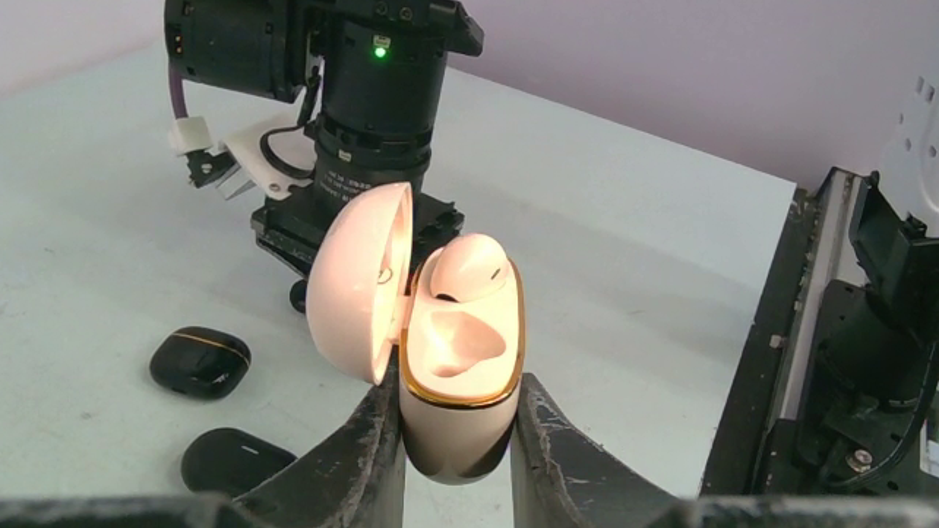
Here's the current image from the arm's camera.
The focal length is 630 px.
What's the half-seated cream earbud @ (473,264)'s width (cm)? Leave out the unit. 1.5
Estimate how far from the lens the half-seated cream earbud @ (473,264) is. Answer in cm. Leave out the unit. 12.6
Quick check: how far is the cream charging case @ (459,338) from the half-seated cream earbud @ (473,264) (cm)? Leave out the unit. 1.7
